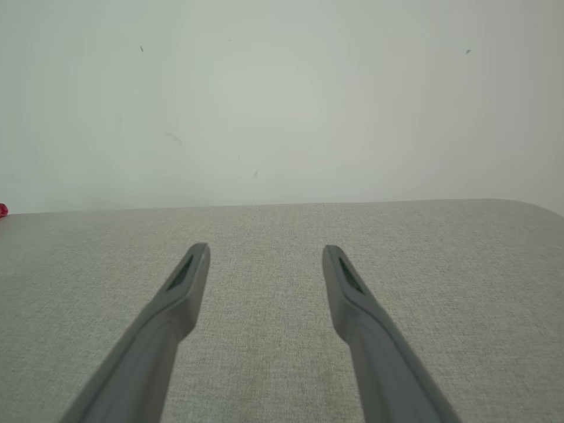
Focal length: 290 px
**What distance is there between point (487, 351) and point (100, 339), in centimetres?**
27.7 cm

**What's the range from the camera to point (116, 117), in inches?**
21.5 in

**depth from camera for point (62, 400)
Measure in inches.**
6.8 in

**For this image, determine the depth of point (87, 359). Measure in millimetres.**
197 mm

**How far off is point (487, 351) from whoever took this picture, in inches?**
7.8 in

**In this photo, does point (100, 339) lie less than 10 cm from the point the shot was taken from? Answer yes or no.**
No

